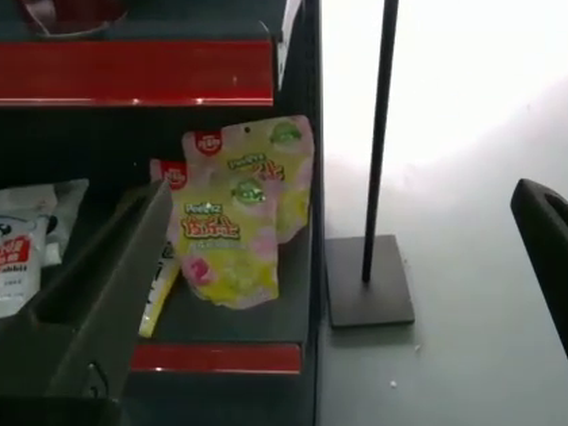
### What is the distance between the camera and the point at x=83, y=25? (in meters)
0.289 meters.

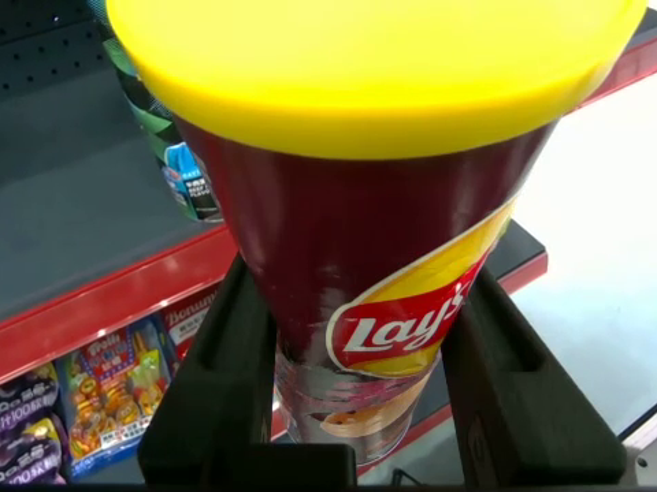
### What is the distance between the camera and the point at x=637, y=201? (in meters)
1.651 meters.

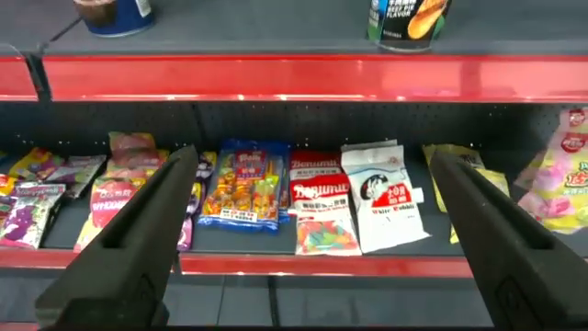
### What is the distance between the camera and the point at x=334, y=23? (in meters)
0.294 meters.

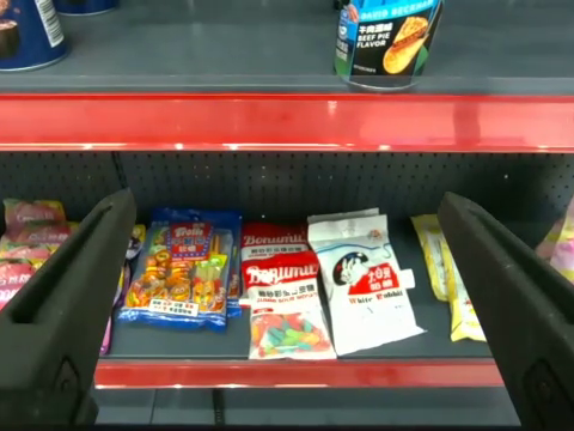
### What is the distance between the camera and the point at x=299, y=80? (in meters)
0.276 meters.

